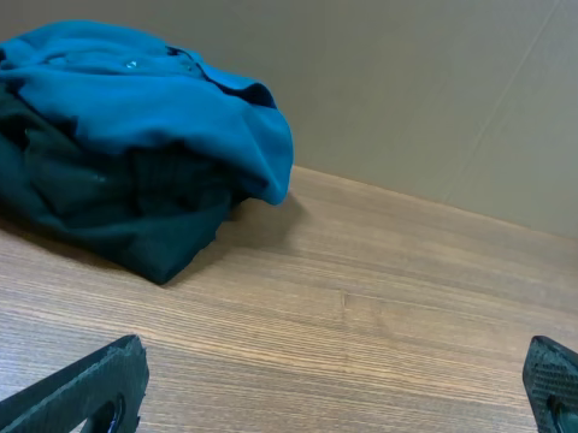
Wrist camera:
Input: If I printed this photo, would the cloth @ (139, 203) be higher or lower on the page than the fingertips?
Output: higher
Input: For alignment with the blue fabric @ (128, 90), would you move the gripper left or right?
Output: left
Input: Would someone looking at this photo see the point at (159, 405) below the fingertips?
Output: yes
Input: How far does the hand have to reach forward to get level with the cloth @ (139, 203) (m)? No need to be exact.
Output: 0.22 metres
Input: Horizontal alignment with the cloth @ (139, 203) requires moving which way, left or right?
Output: left
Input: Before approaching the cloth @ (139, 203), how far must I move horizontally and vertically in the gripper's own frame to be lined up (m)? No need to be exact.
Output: 0.17 metres left, then 0.06 metres down
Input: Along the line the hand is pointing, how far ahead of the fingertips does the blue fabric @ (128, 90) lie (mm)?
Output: 262 millimetres
